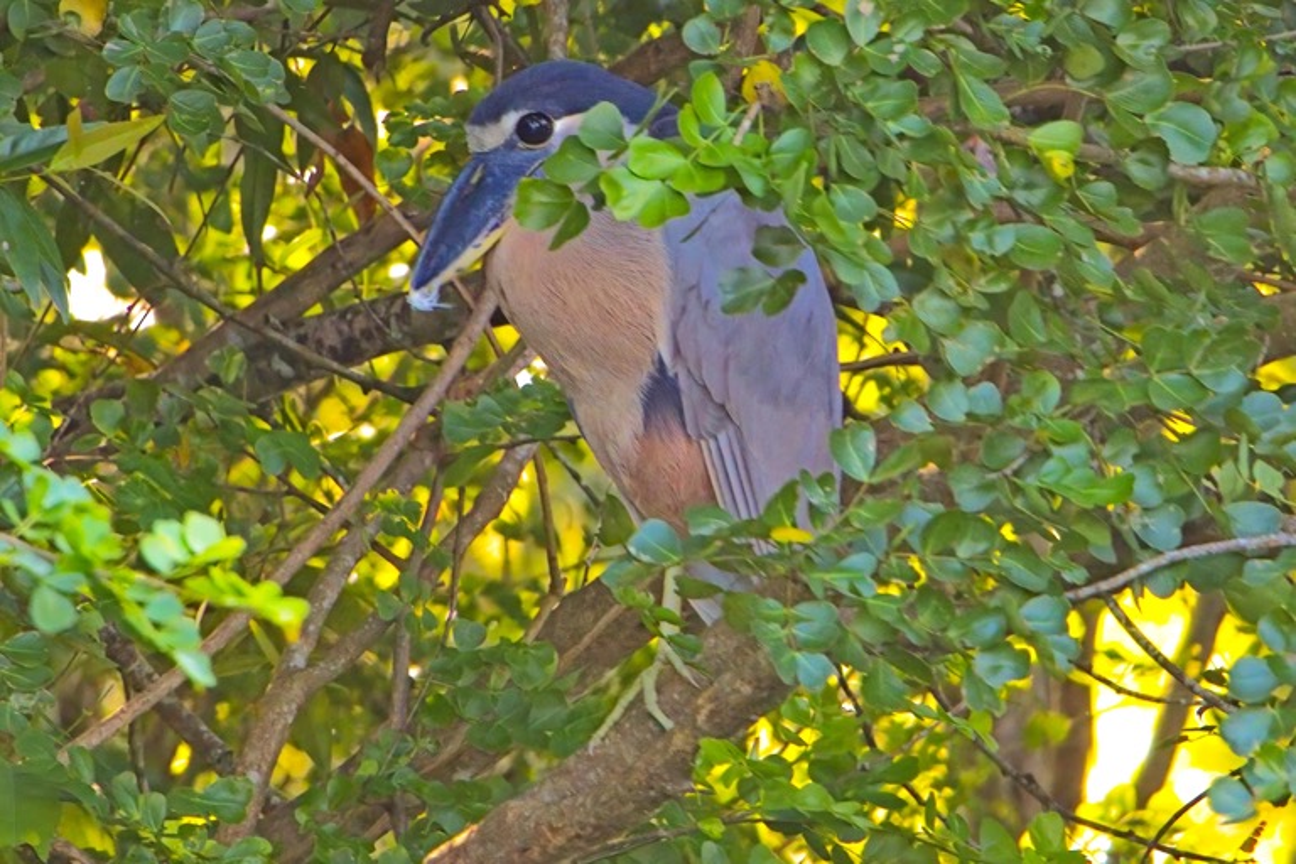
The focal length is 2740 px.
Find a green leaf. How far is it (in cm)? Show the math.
Position in the image: (259, 176)
Edges: (253, 262), (262, 112)
Size in pixels = √((262 − 253)² + (262 − 112)²) = 150 px
Real size ≈ 10.3 cm
Depth = focal length × real size ÷ size in pixels = 2740 × 10.3 ÷ 150 = 188.1 cm
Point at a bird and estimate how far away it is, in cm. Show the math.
Position in the image: (643, 314)
Edges: (476, 107), (780, 486)
Size in pixels = √((780 − 476)² + (486 − 107)²) = 486 px
Real size ≈ 30.4 cm
Depth = focal length × real size ÷ size in pixels = 2740 × 30.4 ÷ 486 = 171.4 cm
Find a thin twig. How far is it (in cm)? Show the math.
Position in the image: (213, 301)
Edges: (41, 176), (402, 399)
Size in pixels = √((402 − 41)² + (399 − 176)²) = 424 px
Real size ≈ 28.3 cm
Depth = focal length × real size ÷ size in pixels = 2740 × 28.3 ÷ 424 = 182.9 cm
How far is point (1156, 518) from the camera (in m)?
1.294
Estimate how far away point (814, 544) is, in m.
1.261
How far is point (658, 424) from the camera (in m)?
1.745
